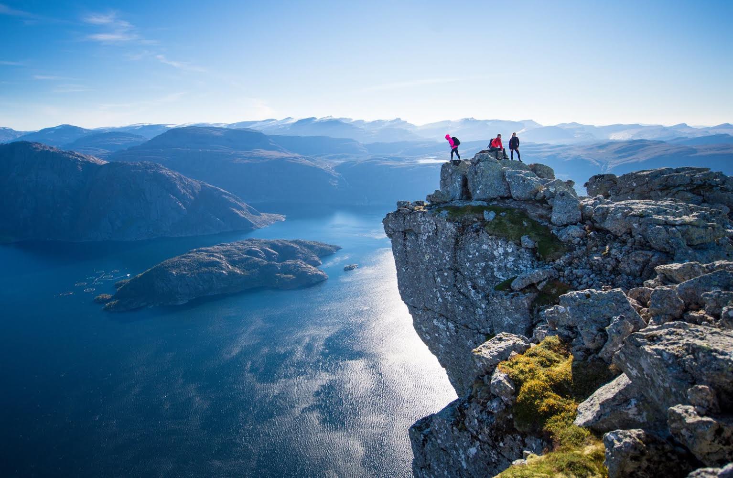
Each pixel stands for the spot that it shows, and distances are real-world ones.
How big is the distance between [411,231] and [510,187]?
871 centimetres

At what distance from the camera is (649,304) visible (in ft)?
44.8

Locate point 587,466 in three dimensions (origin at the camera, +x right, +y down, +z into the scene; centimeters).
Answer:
(578, 596, 941)

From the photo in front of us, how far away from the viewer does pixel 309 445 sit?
64375mm

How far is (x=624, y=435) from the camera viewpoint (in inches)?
339

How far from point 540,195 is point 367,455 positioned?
2173 inches

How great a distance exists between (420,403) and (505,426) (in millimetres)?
66281

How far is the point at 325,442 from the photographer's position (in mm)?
64938

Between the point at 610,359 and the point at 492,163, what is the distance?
19736 millimetres

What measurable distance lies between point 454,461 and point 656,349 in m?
9.23

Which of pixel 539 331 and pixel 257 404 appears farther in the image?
pixel 257 404

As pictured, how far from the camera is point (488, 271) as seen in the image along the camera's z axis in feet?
81.1

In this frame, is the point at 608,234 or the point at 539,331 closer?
the point at 539,331

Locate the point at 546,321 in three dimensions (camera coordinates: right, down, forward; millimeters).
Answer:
(9191, 4235, 18328)

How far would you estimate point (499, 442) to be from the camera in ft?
42.9

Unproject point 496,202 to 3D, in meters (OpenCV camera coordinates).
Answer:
(10.12, -2.85, 27.98)

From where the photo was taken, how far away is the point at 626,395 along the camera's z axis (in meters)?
10.3

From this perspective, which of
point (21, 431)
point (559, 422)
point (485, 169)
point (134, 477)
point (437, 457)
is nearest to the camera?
point (559, 422)

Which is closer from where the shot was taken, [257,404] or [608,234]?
[608,234]

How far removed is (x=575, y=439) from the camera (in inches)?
420

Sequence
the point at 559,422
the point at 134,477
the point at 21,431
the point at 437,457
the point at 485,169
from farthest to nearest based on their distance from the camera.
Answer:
1. the point at 21,431
2. the point at 134,477
3. the point at 485,169
4. the point at 437,457
5. the point at 559,422

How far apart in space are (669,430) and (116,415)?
9558 centimetres

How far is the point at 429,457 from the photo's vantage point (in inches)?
642
